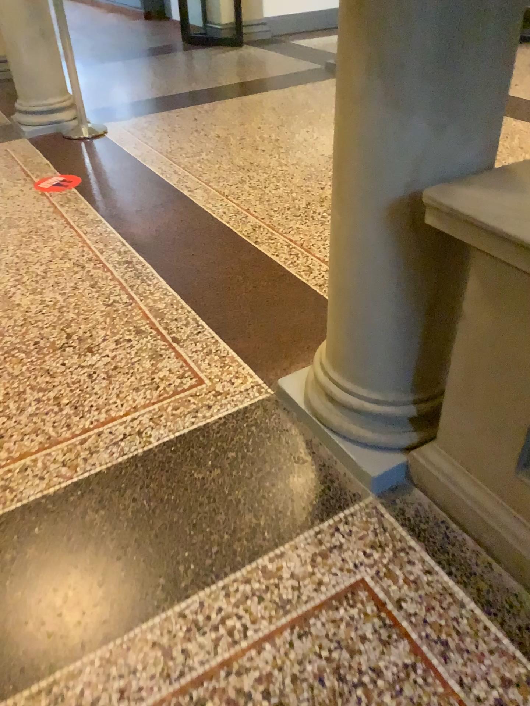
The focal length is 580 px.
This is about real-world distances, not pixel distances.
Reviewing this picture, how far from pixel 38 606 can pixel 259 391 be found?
0.96 m

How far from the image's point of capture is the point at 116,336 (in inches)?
94.5

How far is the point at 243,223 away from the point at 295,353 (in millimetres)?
1230

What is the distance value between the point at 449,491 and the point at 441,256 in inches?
24.8

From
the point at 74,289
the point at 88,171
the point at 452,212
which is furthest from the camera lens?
the point at 88,171

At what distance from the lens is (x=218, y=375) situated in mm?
2166

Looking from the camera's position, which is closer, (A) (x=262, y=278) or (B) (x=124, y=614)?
(B) (x=124, y=614)

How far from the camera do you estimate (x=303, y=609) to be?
1.44m

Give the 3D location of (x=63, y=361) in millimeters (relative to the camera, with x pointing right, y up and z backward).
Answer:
(-780, -62, -2277)

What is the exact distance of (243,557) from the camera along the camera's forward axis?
1.56 meters

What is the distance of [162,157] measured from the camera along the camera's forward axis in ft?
13.9

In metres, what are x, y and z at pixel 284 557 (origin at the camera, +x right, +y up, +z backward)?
(0.05, -0.56, -1.56)

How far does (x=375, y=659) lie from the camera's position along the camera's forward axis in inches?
52.7

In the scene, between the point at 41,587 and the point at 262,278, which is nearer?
the point at 41,587

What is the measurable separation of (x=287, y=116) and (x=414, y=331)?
3.74 meters

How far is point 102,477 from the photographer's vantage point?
1799mm

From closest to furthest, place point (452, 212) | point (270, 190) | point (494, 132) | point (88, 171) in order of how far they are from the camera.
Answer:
point (452, 212) → point (494, 132) → point (270, 190) → point (88, 171)

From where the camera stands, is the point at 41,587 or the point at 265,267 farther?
the point at 265,267

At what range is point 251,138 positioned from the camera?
14.6ft

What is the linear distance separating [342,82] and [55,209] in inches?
104

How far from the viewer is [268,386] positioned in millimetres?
2102

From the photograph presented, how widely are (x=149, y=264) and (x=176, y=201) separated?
0.80 metres

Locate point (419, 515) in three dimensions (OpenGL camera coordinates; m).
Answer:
(0.44, -0.48, -1.64)
